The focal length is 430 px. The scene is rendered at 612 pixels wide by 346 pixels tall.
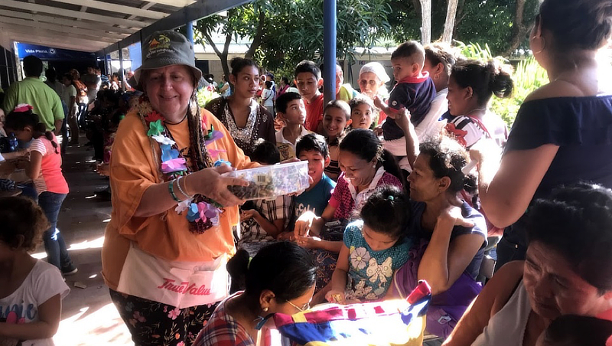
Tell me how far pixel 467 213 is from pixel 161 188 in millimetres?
1391

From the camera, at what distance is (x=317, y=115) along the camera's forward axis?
4.20 m

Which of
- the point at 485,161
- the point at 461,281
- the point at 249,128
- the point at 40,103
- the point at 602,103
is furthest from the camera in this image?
the point at 40,103

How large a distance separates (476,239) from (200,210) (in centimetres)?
122

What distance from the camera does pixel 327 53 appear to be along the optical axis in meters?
3.69

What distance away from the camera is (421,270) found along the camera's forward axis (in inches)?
75.6

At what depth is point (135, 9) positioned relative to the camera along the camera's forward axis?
5.79m

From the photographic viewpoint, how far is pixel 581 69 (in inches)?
54.4

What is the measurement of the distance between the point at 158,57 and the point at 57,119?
542 centimetres

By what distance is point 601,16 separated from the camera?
135 centimetres

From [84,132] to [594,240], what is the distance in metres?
14.8

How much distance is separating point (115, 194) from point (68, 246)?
11.7 ft

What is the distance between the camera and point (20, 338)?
71.6 inches

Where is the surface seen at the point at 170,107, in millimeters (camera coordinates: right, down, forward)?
(-510, -246, 1621)

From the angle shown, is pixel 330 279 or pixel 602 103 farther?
pixel 330 279

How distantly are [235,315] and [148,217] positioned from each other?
1.53 ft

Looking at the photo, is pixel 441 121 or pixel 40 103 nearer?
pixel 441 121

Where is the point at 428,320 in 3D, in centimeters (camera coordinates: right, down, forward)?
(56, 67, 196)

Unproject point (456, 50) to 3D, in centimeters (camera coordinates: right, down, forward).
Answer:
(119, -97, 342)

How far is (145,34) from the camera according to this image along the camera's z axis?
7.03 meters

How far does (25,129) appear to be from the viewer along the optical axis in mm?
3541

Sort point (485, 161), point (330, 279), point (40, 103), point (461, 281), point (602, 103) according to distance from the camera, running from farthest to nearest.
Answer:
point (40, 103)
point (330, 279)
point (461, 281)
point (485, 161)
point (602, 103)

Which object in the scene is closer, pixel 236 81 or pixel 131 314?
pixel 131 314
